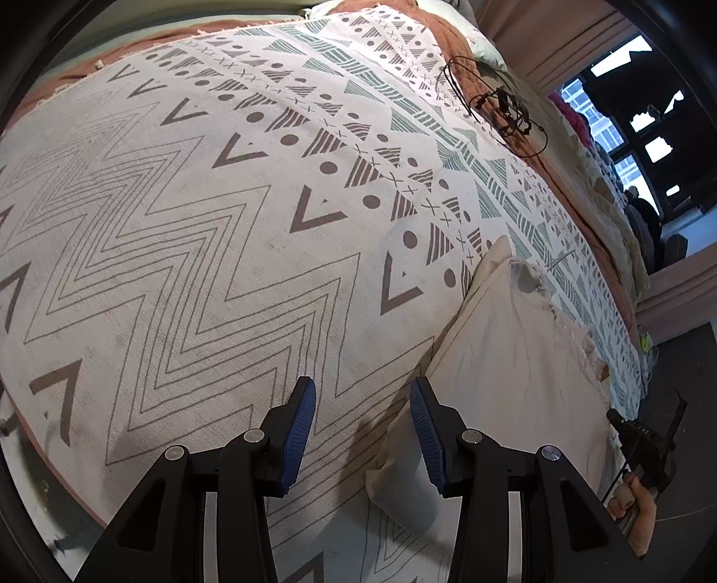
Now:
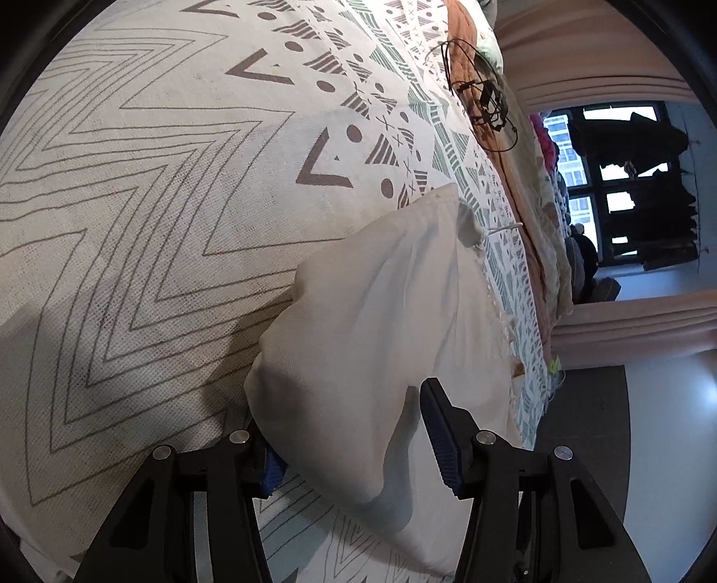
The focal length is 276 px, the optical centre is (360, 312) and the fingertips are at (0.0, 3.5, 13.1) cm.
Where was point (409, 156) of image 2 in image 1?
[460, 226]
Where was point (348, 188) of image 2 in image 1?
[420, 295]
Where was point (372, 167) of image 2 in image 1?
[433, 266]
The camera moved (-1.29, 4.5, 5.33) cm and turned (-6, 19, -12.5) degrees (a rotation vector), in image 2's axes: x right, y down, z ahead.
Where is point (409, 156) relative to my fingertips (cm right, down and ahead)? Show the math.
Match in image 1: (460, 226)
Lens distortion: too large to triangulate
Estimated depth ≈ 23.4 cm
Right of the camera ≈ 4.8 cm
Down from the camera ≈ -15.1 cm
Offset = (right, down, depth) - fingertips = (4.8, -15.1, 23.4) - (0.0, 3.5, 13.1) = (4.8, -18.6, 10.3) cm
Would the fingertips close on that exact spot? no
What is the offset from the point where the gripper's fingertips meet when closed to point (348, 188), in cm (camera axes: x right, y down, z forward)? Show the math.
Match in image 1: (420, 295)
Lens distortion: too large to triangulate
Estimated depth ≈ 15.6 cm
Right of the camera ≈ -0.7 cm
Down from the camera ≈ -7.6 cm
Offset = (right, down, depth) - fingertips = (-0.7, -7.6, 15.6) - (0.0, 3.5, 13.1) = (-0.7, -11.1, 2.5) cm
Would the fingertips close on that exact spot? no
